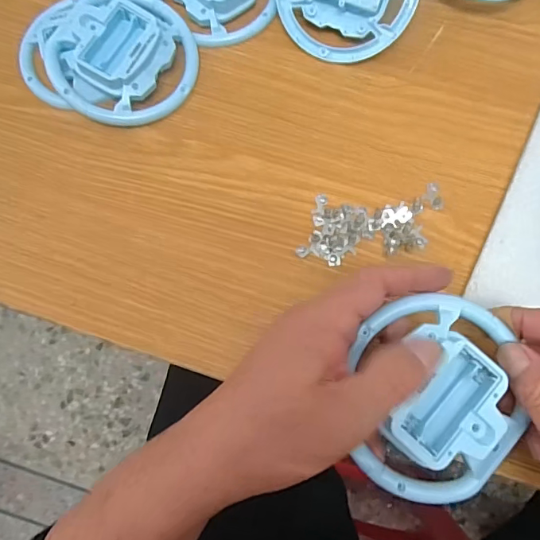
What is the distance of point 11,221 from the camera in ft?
1.124

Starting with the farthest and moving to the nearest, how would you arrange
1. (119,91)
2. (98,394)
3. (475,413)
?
(98,394) → (119,91) → (475,413)

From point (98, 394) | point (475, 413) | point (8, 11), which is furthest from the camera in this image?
point (98, 394)

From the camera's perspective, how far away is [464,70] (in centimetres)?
34.4

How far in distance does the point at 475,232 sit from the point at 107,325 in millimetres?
253

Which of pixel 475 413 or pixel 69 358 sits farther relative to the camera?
pixel 69 358

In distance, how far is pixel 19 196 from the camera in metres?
0.347

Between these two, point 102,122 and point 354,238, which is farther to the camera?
point 102,122

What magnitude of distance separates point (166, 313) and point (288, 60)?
0.211 meters

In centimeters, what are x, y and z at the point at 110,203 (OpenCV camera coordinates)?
(-10.9, -4.6, 33.4)

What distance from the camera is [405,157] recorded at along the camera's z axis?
1.077ft

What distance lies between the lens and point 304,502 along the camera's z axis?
16.69 inches

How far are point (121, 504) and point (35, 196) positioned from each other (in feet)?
0.740

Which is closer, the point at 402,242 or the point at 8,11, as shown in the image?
the point at 402,242

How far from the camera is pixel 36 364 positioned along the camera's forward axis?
1.118 meters

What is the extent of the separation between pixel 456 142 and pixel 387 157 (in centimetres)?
5.2

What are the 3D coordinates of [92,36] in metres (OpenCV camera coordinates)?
(-0.122, -0.163, 0.335)

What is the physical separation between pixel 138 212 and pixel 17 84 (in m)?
0.153

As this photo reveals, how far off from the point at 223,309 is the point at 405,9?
25.2 centimetres

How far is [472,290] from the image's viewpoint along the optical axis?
28.9 cm

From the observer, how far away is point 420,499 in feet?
0.754

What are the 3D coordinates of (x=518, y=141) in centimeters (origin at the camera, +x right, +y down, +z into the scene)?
(18.1, -9.3, 32.1)

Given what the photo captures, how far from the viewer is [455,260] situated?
302 millimetres
